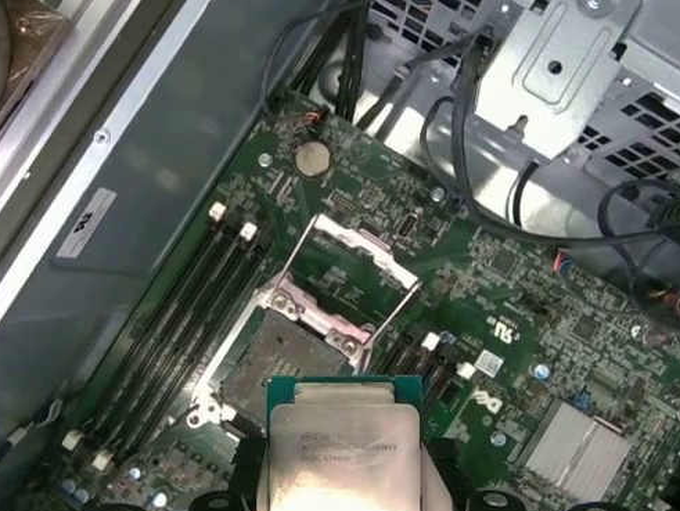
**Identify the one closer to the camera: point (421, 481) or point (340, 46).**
point (421, 481)

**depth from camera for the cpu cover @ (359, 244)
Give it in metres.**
0.307 meters

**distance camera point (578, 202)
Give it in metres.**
0.331 meters

